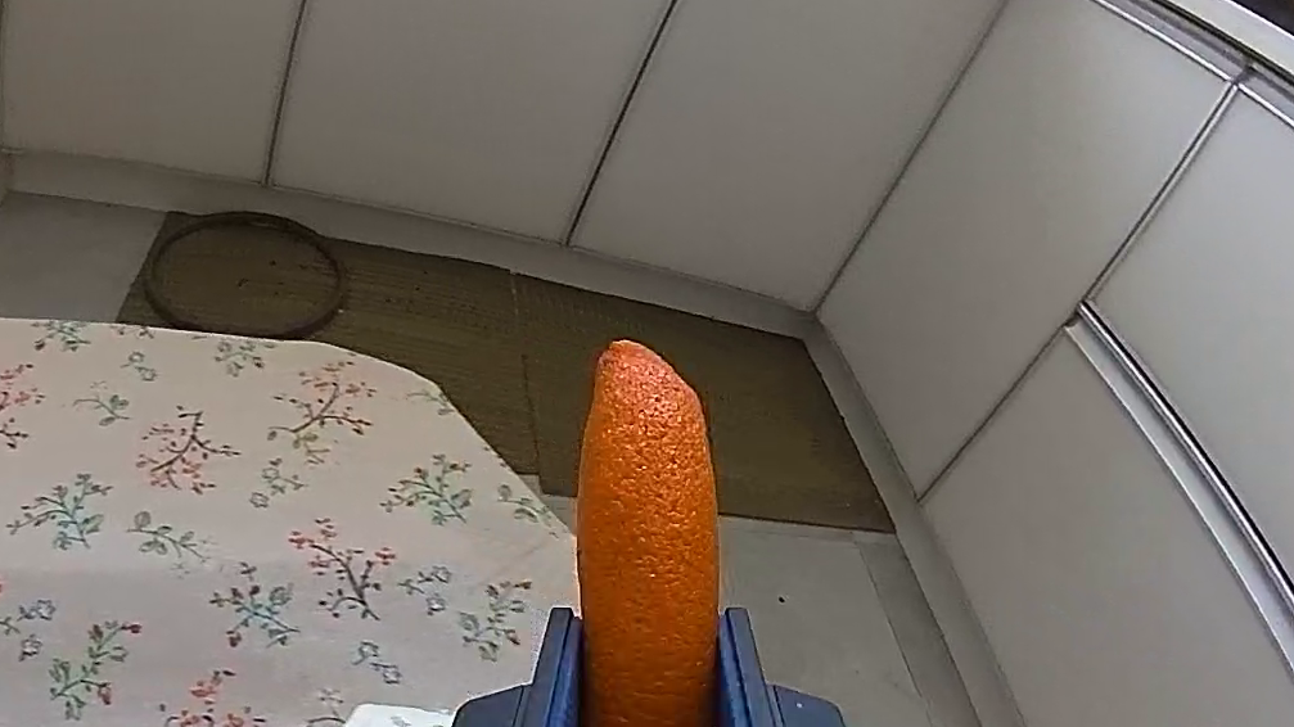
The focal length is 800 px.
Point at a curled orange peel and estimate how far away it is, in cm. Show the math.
Pixel: (649, 579)
Edge pixels: (580, 614), (720, 608)
Span in the image = √((720 − 580)² + (614 − 608)²) = 140 px
Actual span ≈ 2.1 cm
Depth = focal length × actual span / span in the image = 800 × 2.1 / 140 = 12.0 cm
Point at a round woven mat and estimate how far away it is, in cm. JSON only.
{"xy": [244, 271], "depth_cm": 86.4}
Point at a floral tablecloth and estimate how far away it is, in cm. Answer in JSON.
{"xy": [13, 631], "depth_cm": 25.5}
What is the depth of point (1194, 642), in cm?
57.0
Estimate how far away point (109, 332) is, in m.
0.38
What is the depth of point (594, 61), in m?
0.85
